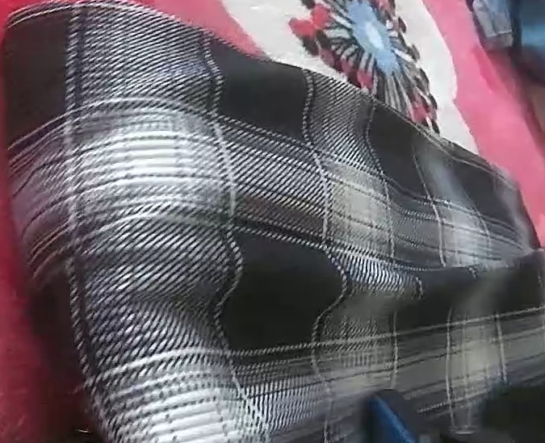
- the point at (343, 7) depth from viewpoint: 26.5 centimeters
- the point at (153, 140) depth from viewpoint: 11.5 centimeters
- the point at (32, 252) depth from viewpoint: 10.3 centimeters
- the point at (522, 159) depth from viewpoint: 45.1 centimeters
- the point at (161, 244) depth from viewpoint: 10.8 centimeters
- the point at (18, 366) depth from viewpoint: 10.5 centimeters
